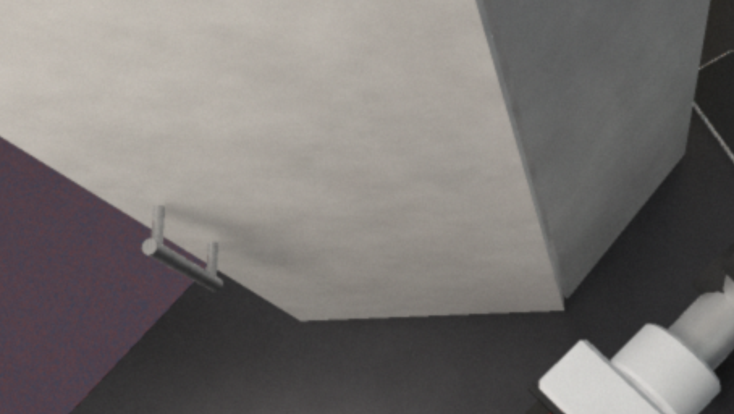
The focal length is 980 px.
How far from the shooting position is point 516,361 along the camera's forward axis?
97.3 cm

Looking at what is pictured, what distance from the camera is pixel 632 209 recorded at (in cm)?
95.8

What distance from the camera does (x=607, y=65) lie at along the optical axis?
23.63 inches

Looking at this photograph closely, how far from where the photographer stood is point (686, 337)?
2.418ft

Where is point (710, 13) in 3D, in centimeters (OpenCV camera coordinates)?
(35.6, -20.0, 102.9)

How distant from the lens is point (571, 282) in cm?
94.1

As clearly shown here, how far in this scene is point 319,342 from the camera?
1.027m

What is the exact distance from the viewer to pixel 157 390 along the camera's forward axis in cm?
105.4

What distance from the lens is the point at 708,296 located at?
2.460 ft

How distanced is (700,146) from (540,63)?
1.777 ft

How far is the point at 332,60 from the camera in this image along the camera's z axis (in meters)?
0.441

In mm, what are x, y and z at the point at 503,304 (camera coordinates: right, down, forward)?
(131, 94, 950)

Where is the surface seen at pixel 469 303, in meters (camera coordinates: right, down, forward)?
(0.098, 0.092, 0.944)
